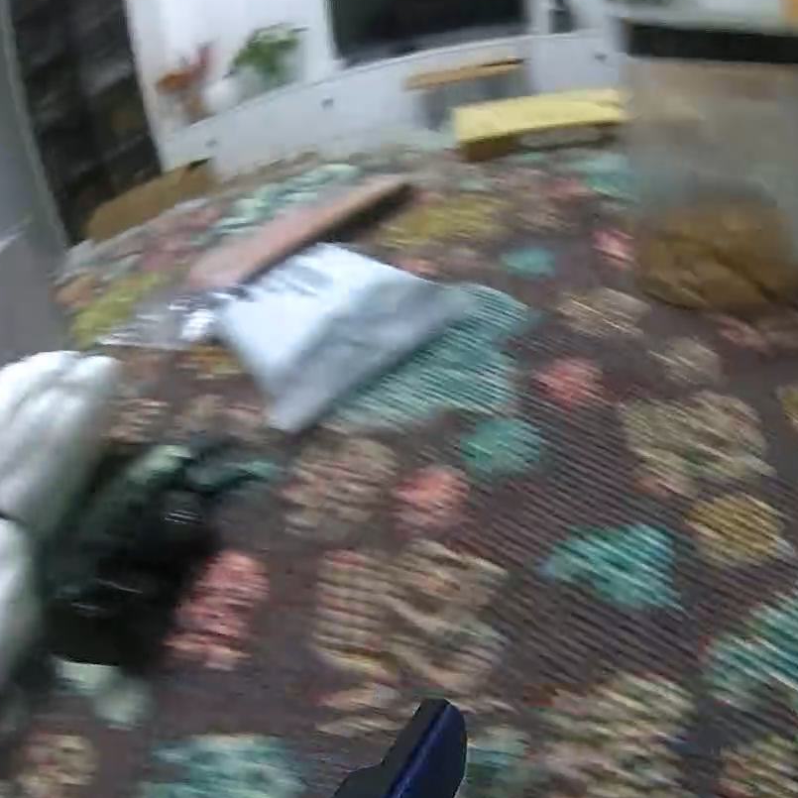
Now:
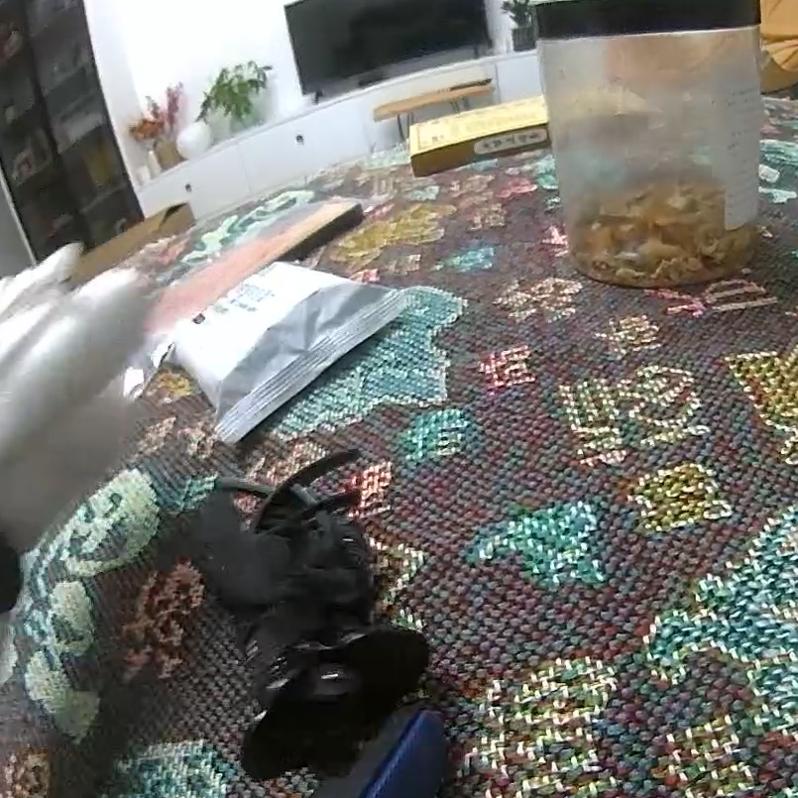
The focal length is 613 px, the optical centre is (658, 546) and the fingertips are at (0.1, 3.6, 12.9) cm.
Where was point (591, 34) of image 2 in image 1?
[664, 55]
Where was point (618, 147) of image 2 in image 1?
[685, 169]
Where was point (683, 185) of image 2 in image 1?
[744, 213]
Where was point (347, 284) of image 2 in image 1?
[404, 276]
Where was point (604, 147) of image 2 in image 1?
[671, 168]
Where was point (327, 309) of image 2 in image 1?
[385, 302]
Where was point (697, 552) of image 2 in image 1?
[755, 584]
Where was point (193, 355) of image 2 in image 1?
[240, 333]
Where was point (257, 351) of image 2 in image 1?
[311, 337]
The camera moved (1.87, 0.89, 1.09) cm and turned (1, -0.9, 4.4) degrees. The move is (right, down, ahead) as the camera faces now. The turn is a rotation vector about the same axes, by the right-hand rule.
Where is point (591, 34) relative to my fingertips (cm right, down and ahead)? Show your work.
Same point in image 1: (664, 55)
Lens distortion: too large to triangulate
Estimated depth ≈ 14.6 cm
Right of the camera ≈ -2.2 cm
Down from the camera ≈ -16.6 cm
Offset = (right, down, depth) - fingertips = (-2.2, -16.6, 14.6) - (0.1, 3.6, 12.9) = (-2.3, -20.2, 1.7) cm
Would closing now pinch that exact spot? no
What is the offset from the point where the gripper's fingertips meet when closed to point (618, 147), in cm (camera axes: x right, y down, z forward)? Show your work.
Same point in image 1: (685, 169)
Lens distortion: too large to triangulate
Estimated depth ≈ 18.0 cm
Right of the camera ≈ -1.4 cm
Down from the camera ≈ -13.9 cm
Offset = (right, down, depth) - fingertips = (-1.4, -13.9, 18.0) - (0.1, 3.6, 12.9) = (-1.5, -17.5, 5.1) cm
Would closing now pinch that exact spot? no
